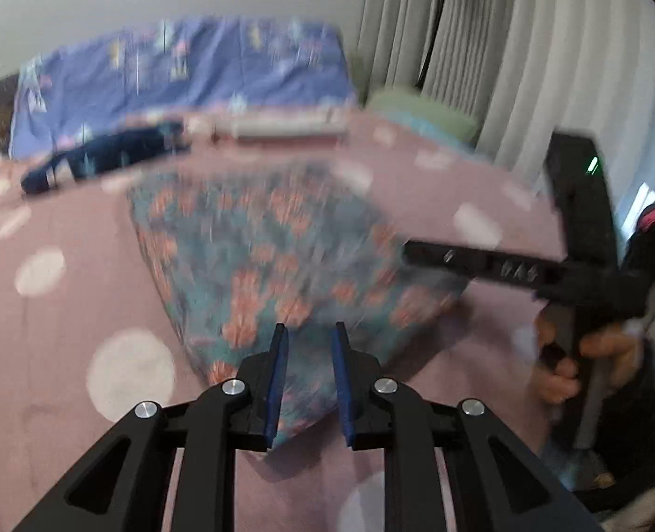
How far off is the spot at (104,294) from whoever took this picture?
17.7 cm
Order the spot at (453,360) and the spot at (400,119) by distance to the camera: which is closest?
the spot at (453,360)
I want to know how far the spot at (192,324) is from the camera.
16.0 cm
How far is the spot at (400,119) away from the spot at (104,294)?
101.1 cm
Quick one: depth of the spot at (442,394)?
17.2 cm
